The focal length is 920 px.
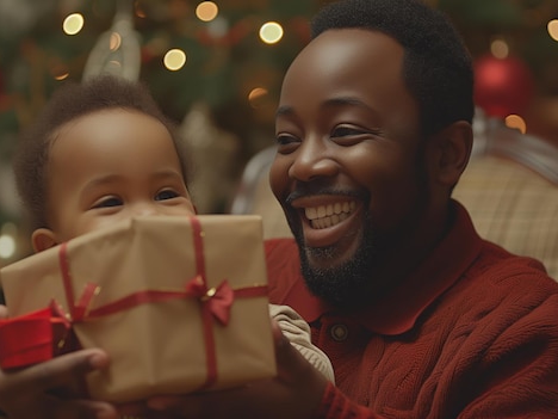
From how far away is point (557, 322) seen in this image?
1.07m

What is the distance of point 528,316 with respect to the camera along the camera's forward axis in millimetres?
1085

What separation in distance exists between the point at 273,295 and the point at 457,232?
31 cm

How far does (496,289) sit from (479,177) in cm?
59

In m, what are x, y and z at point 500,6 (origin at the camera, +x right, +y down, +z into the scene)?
(0.58, -0.53, 2.38)

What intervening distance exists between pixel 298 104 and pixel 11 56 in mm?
1968

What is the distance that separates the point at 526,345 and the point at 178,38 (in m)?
1.80

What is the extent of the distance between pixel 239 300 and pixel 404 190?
396 millimetres

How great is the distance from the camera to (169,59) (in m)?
2.62

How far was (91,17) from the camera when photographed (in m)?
2.79

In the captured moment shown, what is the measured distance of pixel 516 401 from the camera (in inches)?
40.3

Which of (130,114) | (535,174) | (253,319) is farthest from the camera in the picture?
(535,174)

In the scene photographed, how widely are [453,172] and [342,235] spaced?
188 mm

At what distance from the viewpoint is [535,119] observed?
2.64 m

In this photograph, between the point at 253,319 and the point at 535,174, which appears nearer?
the point at 253,319

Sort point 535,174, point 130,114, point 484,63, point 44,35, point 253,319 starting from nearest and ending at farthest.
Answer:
point 253,319 → point 130,114 → point 535,174 → point 484,63 → point 44,35

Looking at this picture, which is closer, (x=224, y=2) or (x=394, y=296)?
(x=394, y=296)

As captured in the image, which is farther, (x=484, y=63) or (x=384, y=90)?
(x=484, y=63)

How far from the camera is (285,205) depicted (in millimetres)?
1261

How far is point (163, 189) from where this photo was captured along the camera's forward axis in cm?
106

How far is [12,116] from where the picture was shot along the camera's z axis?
2839 mm

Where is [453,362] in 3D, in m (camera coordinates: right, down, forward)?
(0.21, 0.18, 1.07)

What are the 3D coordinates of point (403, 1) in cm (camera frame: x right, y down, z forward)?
(17, -29, 126)
